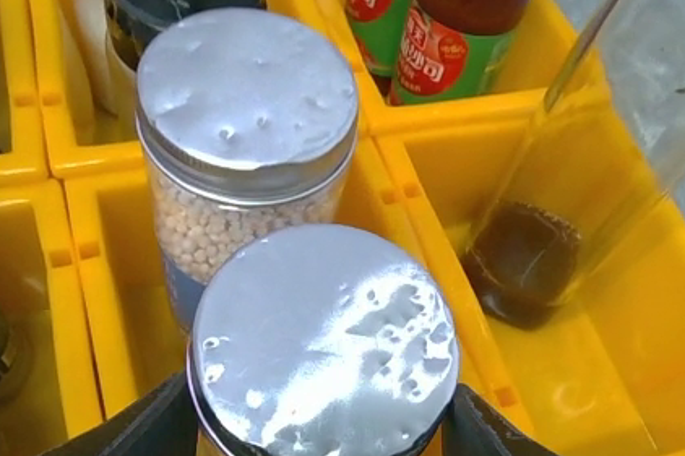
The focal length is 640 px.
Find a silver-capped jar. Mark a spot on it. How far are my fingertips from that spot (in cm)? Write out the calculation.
Where the fingertips would meet: pixel (324, 394), depth: about 14.9 cm
Silver-capped jar: pixel (320, 356), depth: about 12.8 cm
Forward = object depth - fingertip depth = 12.8 - 14.9 = -2.1 cm
Right of the fingertips: about 0.0 cm
Down from the fingertips: about -1.0 cm
Total distance = sqrt(forward^2 + right^2 + down^2) = sqrt((-2.1)^2 + 0.0^2 + (-1.0)^2) = 2.3 cm
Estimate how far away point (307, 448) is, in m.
0.120
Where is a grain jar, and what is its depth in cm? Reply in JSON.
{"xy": [247, 137], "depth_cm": 15.3}
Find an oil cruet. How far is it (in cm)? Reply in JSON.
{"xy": [531, 258], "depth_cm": 27.3}
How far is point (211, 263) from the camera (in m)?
0.190
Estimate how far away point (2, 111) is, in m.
0.320
